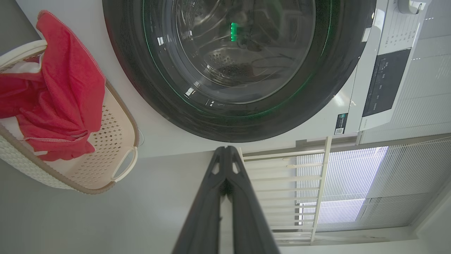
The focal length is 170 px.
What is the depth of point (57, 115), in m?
0.31
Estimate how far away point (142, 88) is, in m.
0.38
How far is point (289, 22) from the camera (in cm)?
34.8
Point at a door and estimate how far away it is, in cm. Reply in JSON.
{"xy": [226, 116], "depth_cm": 42.5}
